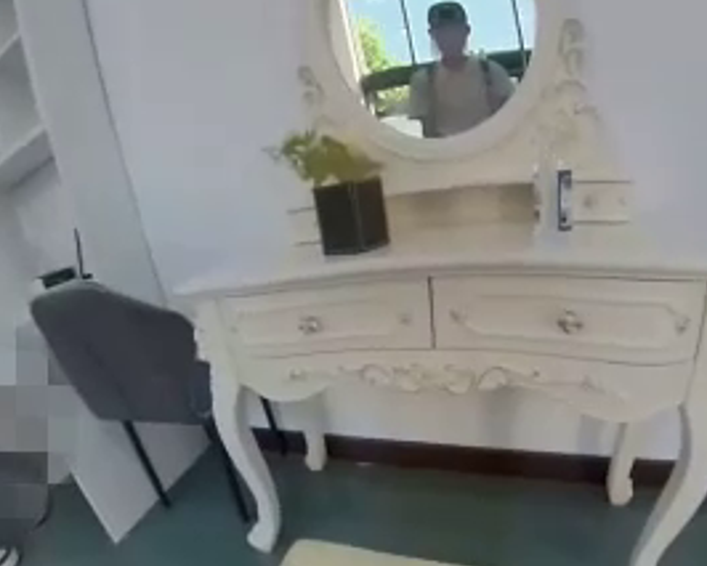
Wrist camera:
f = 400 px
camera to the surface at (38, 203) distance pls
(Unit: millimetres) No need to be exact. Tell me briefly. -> Depth: 1412 mm.
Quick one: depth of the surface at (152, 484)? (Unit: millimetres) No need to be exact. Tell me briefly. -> Roughly 1131 mm from the viewpoint.
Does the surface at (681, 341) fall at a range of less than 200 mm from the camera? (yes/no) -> no
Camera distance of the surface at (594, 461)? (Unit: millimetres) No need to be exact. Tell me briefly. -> The camera is 992 mm from the surface at (594, 461).
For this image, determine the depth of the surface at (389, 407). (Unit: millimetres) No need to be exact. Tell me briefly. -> Estimated at 1172 mm.
